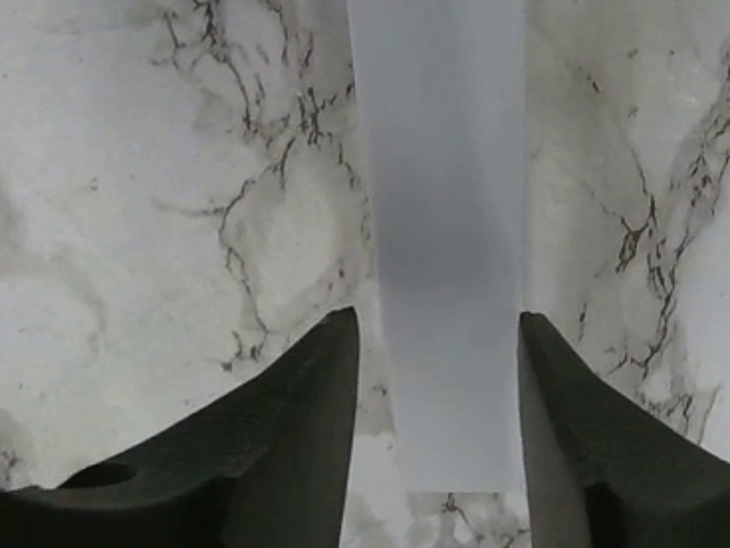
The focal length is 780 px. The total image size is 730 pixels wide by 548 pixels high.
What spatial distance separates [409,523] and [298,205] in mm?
129

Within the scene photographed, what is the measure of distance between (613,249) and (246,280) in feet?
0.337

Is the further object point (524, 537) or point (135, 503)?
point (524, 537)

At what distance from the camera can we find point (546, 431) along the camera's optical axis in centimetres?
9.5

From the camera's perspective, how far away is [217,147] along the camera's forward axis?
0.202m

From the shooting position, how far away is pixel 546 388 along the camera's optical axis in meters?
0.102

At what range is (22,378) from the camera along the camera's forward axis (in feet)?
0.826

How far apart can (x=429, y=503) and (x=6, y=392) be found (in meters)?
0.139

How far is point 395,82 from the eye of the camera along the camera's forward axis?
136 mm

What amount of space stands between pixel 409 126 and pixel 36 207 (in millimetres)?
121

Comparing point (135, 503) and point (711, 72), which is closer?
point (135, 503)

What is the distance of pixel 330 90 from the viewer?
0.624 ft

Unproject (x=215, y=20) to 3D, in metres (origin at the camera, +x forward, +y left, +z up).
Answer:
(0.184, 0.034, 0.059)

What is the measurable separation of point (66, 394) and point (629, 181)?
7.10 inches

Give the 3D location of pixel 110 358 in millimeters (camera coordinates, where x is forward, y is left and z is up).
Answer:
(245, 75, -25)

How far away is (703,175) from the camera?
19.3cm

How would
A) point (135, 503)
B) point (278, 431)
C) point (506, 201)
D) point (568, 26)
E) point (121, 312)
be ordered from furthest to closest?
point (121, 312), point (568, 26), point (506, 201), point (278, 431), point (135, 503)

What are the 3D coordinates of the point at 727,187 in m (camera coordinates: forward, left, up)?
(0.194, -0.096, 0.023)

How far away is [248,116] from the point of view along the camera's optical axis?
197 mm

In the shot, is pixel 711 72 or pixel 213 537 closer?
pixel 213 537

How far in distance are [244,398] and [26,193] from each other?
137mm

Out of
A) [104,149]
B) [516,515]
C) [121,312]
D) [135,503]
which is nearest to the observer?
[135,503]

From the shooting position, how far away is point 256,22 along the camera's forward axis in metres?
0.183
